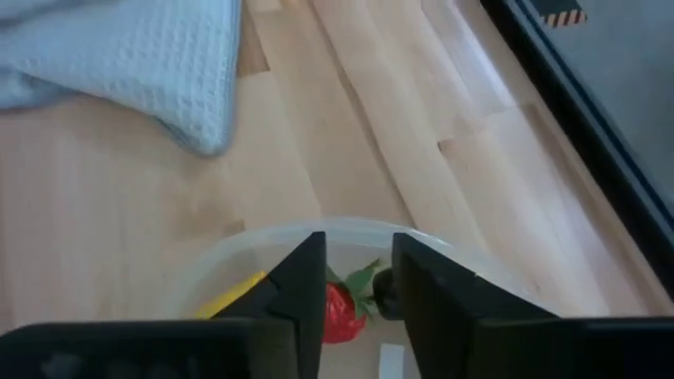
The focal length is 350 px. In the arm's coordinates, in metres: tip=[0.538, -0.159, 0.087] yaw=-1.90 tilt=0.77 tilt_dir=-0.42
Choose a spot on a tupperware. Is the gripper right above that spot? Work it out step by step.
Tupperware: pixel (356, 238)
Going straight down, the gripper lands at: (344, 279)
Error right in the image ≈ 0.008 m
Error up in the image ≈ 0.025 m
Image right, in the arm's axes = (cos(yaw), sin(yaw)) = (cos(-1.90), sin(-1.90)) = (-0.323, -0.946)
Image up, in the arm's axes = (-sin(yaw), cos(yaw)) = (0.946, -0.323)
Move = error right × image right + error up × image up = 0.008 × (-0.323, -0.946) + 0.025 × (0.946, -0.323) = (0.021, -0.016) m
New position = tip + move = (0.538, -0.159) + (0.021, -0.016) = (0.559, -0.175) m
Distance to move = √(0.021² + (-0.016)²) = 0.026 m
Lined up (within 0.02 m)? 0.026 ≥ 0.02, so no
